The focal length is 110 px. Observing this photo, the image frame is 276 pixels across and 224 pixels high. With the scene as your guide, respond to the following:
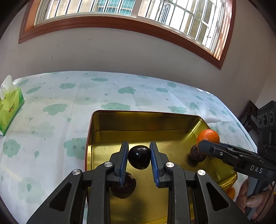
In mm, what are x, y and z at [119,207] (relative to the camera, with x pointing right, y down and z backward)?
(-25, 118, -99)

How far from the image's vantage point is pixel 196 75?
66.1 cm

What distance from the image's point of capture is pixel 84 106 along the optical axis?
23.1cm

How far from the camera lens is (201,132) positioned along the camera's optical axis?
0.14 meters

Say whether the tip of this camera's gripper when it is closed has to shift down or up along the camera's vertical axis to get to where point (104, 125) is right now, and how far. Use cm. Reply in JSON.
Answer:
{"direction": "up", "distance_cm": 2.0}

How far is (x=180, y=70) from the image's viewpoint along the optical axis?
614mm

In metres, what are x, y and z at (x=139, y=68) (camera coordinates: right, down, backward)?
(0.005, -0.278, -0.559)

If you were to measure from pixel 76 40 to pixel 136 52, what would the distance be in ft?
1.12

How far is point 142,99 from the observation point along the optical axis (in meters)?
0.32

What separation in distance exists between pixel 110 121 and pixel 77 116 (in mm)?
89

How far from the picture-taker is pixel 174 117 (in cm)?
20.9

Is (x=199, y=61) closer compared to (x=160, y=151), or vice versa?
(x=160, y=151)

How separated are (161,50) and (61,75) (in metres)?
0.53

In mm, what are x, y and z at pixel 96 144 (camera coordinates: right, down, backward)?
(-71, 47, -164)

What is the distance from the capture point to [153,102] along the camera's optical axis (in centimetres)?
32.0

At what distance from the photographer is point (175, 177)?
0.06 m

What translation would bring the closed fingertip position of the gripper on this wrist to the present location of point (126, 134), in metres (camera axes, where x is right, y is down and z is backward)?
(-0.022, -0.001, -0.069)

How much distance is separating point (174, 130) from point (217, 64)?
0.81 m

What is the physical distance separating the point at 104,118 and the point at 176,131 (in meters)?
0.17

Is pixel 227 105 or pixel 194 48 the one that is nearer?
pixel 194 48

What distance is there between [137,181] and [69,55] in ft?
2.05

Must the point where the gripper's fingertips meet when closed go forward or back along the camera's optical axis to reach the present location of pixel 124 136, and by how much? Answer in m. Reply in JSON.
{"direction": "forward", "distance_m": 0.063}

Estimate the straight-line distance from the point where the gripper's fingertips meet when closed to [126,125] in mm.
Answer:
70

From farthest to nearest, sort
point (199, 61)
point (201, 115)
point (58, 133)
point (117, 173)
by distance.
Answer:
point (199, 61)
point (201, 115)
point (58, 133)
point (117, 173)

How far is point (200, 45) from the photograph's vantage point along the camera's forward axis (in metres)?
0.59

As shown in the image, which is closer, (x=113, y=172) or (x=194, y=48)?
(x=113, y=172)

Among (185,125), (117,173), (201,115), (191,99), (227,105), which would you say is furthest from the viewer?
(227,105)
